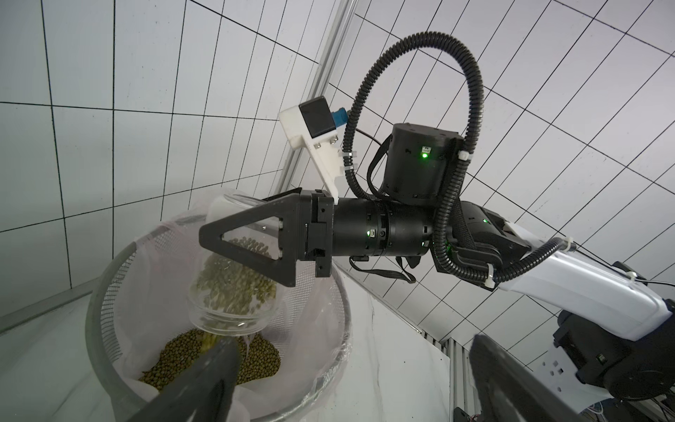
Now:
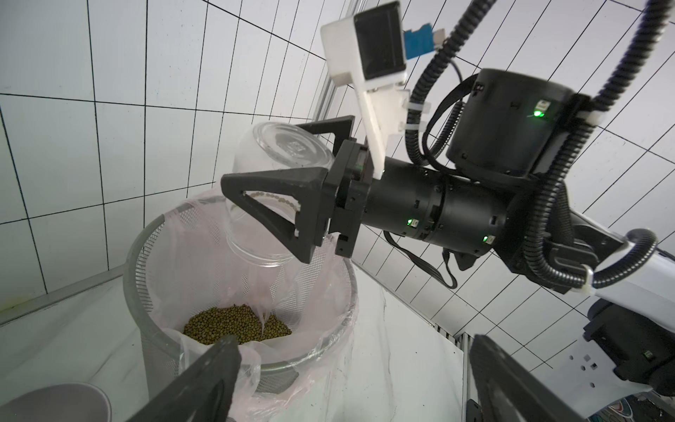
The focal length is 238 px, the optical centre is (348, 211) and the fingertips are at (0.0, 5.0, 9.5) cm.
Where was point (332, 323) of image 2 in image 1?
[326, 358]
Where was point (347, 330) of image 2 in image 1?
[342, 365]
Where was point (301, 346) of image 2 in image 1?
[293, 390]
